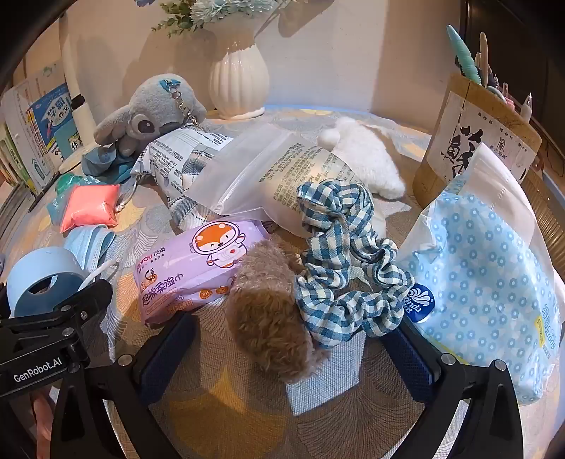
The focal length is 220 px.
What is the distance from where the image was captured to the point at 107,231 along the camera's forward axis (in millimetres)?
138

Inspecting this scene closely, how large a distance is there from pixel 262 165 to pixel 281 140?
31 millimetres

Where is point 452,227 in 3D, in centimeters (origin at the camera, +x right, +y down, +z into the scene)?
(9.0, -1.2, 9.2)

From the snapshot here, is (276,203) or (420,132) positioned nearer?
(276,203)

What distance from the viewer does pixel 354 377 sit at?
0.092m

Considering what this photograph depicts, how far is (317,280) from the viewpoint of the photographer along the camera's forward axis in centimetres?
8.3

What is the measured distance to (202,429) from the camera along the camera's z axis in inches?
2.94

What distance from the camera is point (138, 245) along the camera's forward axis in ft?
0.457

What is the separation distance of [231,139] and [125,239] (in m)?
0.118

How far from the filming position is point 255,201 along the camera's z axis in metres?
0.120

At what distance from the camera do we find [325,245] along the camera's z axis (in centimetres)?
7.8

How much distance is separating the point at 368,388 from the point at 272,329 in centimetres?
6.2

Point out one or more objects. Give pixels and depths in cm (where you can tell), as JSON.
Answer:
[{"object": "pen holder", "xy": [497, 120]}, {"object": "blue flowered tissue pack", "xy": [483, 268]}, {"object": "purple tissue pack", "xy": [190, 268], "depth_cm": 10.5}, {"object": "brown fluffy ball", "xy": [272, 317], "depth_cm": 7.9}, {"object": "blue checked scrunchie", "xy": [338, 276], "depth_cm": 8.2}, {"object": "clear zip bag", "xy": [267, 176]}]

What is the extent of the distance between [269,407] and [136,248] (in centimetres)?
14.0

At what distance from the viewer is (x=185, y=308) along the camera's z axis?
108 mm

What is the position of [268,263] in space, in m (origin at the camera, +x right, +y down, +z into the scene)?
(-0.007, 0.006, 0.091)

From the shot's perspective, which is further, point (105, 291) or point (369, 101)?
point (369, 101)

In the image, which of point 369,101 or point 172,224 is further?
point 369,101
